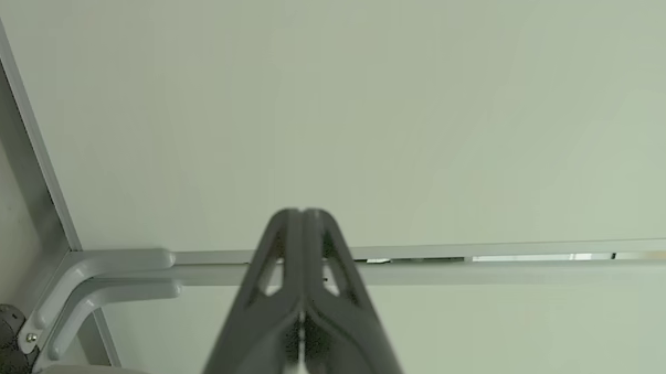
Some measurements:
(1) what is distance of the surface at (552, 345) to the camera
(A) 40.1 inches
(B) 67.0 inches
Solution: (A)
(2) please estimate depth for the surface at (70, 179)
(A) 31.8 inches
(B) 125.4 inches
(C) 63.2 inches
Solution: (A)
(3) How much extra depth does the surface at (629, 329) have over the surface at (29, 25)?
(A) 12.5 inches
(B) 24.4 inches
Solution: (A)
(4) Using depth, how far is the surface at (517, 85) from the surface at (253, 126)?
(A) 14.2 inches
(B) 20.4 inches
(C) 29.2 inches
Solution: (A)
(5) How far is the surface at (484, 160) away from the surface at (29, 25)?
(A) 25.8 inches
(B) 18.3 inches
Solution: (A)
(6) i need the depth for the surface at (253, 126)
(A) 8.5 inches
(B) 57.3 inches
(C) 16.0 inches
(D) 30.3 inches
Solution: (D)
(7) I'd like the distance from the camera to the surface at (484, 160).
(A) 63.7 inches
(B) 45.0 inches
(C) 31.9 inches
Solution: (C)
